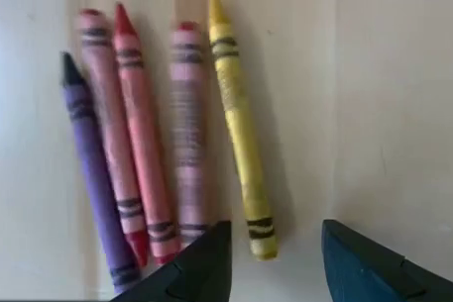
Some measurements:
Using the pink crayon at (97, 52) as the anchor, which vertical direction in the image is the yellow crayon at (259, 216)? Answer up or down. down
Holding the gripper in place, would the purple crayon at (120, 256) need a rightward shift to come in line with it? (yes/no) Yes.
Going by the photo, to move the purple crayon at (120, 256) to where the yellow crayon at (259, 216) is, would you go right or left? right
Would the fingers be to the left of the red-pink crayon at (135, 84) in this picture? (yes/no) No.
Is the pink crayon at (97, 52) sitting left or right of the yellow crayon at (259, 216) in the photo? left
